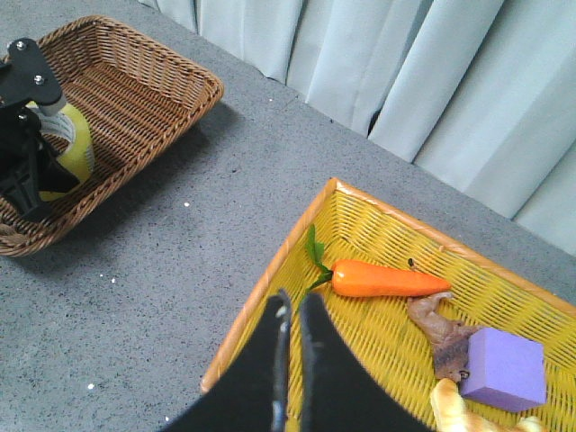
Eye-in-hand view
Taking depth into account, the point at 40,55 and the brown basket at 154,81 are 27.2 centimeters apart.
The distance from the camera to the point at 155,191 is 55.2 centimeters.
distance from the point at 211,339 to the point at 155,191 is roughly 20.3 centimeters
The camera sees the brown basket at 154,81 at a depth of 63.3 centimeters.
The point at 356,219 sits 53.3 centimeters from the camera.
Depth comparison of the point at 192,278 and the point at 40,55: the farther is the point at 192,278.
Of the point at 20,164 and the point at 224,142, the lower depth value goes to the point at 20,164.
From the look of it, the point at 211,339 is 46.0 centimeters from the camera.
